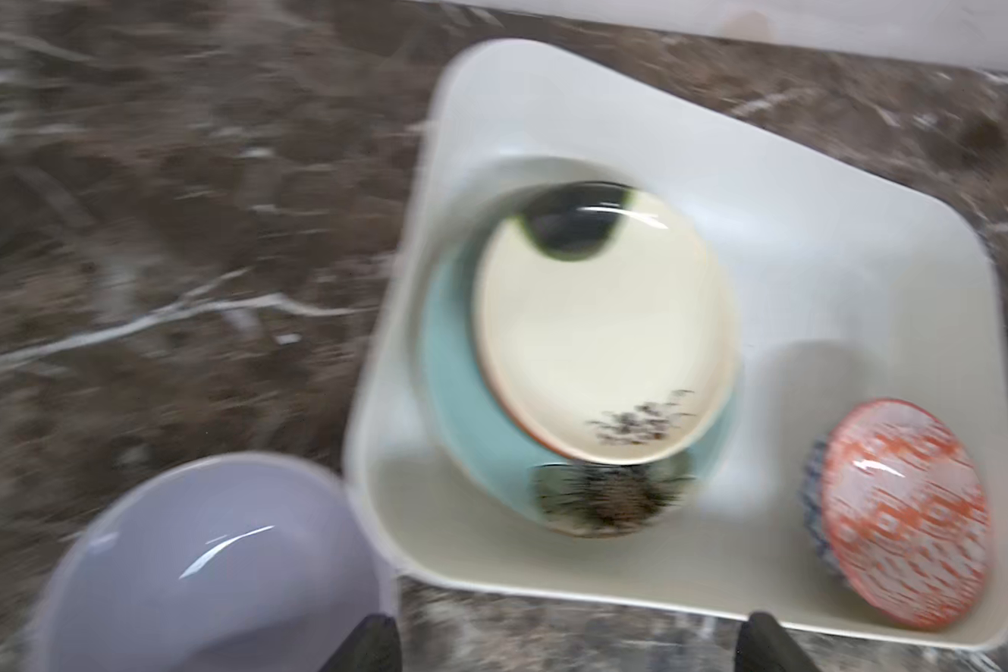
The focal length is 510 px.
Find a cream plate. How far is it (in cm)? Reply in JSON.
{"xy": [605, 325], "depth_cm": 29.5}
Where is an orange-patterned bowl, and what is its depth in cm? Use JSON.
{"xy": [903, 505], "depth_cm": 33.4}
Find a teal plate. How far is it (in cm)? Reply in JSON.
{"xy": [494, 452], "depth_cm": 27.2}
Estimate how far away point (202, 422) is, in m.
0.254
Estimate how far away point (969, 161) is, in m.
0.485
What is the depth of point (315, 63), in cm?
31.6
